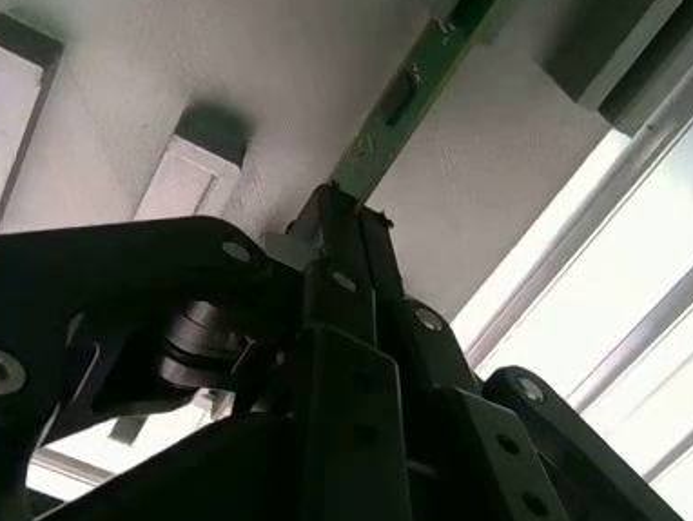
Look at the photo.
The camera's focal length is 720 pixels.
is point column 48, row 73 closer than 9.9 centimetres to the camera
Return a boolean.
False
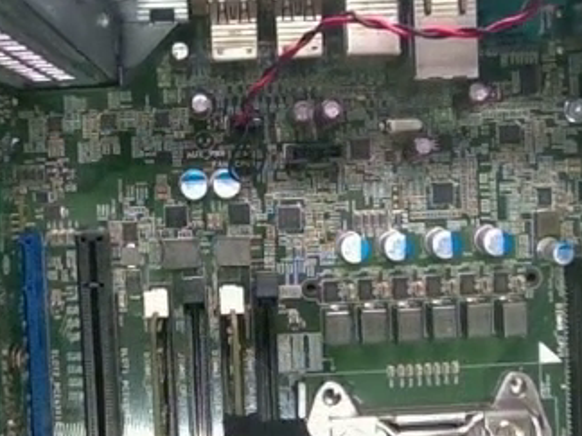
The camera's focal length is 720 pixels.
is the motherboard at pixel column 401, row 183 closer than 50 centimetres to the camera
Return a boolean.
True
